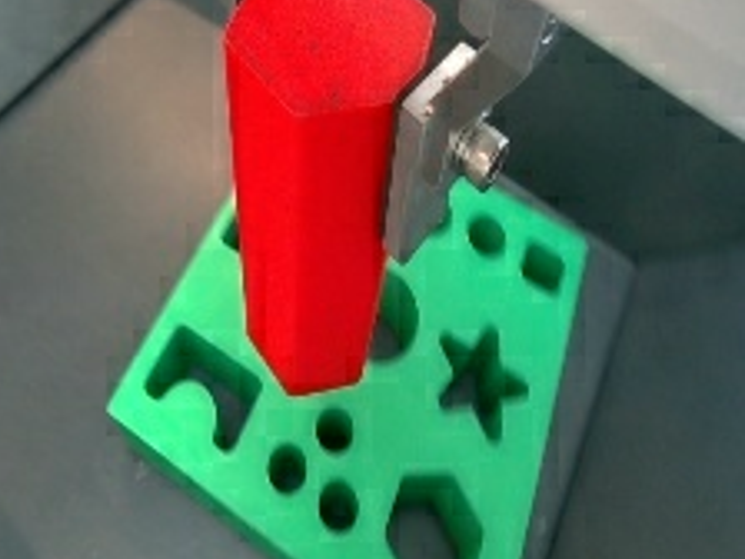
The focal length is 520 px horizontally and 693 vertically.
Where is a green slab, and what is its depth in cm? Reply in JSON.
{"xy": [450, 427], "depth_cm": 30.0}
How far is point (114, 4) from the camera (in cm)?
51.2
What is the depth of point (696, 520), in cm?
27.3
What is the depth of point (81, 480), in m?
0.33
